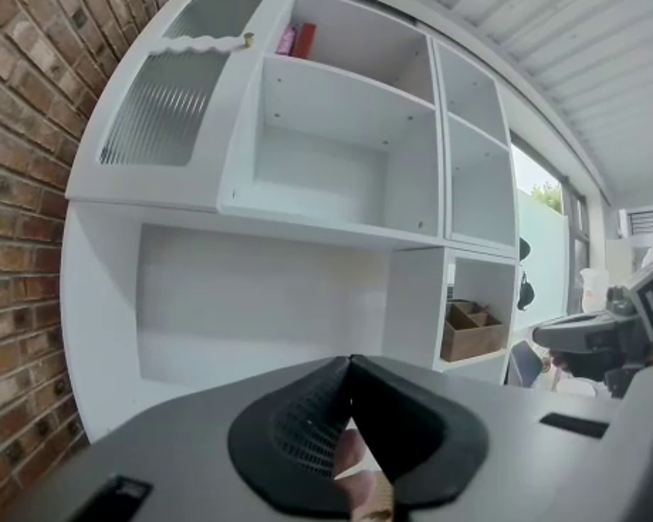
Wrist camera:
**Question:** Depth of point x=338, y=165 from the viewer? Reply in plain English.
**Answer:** It's 598 mm away.

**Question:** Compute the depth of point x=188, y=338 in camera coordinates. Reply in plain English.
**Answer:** Looks like 559 mm.

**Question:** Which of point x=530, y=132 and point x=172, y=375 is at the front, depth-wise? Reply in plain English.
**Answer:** Point x=172, y=375 is the nearer one.

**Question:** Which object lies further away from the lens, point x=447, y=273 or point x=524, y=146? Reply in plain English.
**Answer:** It's point x=524, y=146.

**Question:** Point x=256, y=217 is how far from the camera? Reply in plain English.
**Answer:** Depth: 313 mm.

